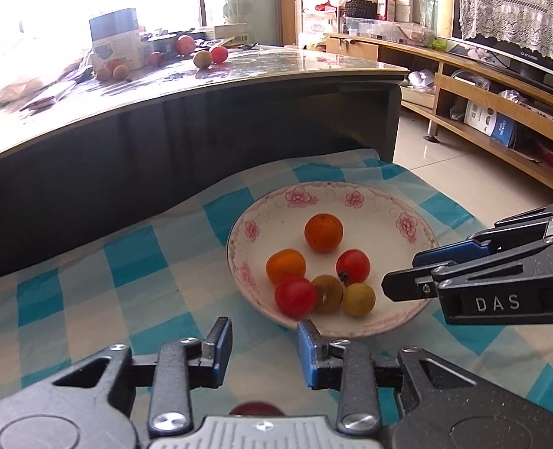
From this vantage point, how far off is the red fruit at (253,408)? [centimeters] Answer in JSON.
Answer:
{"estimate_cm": 16.1}
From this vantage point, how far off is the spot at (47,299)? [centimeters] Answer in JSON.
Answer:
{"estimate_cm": 25.3}
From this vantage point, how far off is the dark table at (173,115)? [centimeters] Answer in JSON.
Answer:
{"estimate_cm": 28.1}
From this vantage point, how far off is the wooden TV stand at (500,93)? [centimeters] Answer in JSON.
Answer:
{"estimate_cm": 89.6}
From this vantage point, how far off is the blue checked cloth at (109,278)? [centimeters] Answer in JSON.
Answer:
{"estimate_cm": 27.9}
